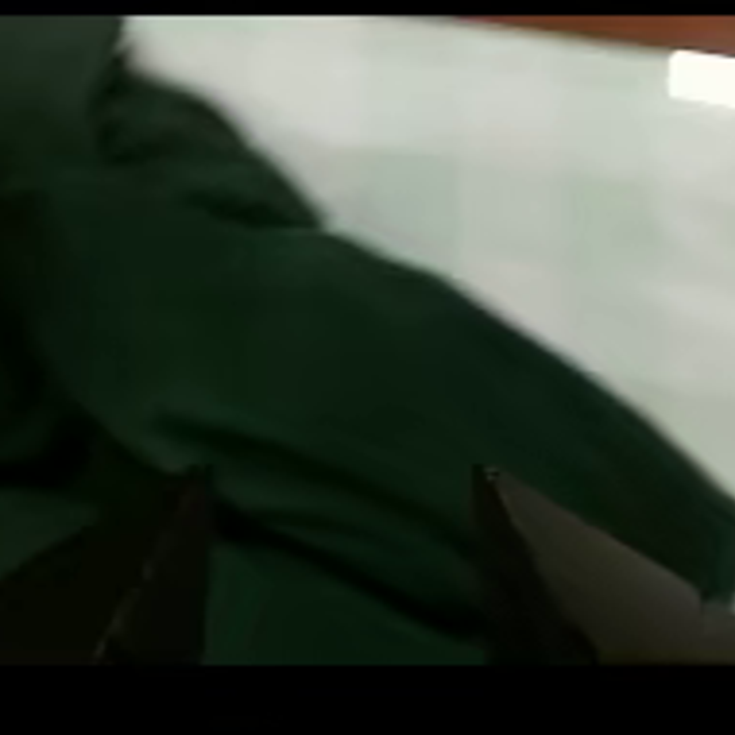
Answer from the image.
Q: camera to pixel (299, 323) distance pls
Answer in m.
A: 0.289
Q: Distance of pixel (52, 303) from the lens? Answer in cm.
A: 28.7
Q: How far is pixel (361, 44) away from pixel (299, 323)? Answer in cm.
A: 12.3
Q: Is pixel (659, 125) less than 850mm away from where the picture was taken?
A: Yes
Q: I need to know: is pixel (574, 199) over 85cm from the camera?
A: No
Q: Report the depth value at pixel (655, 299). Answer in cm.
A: 33.7
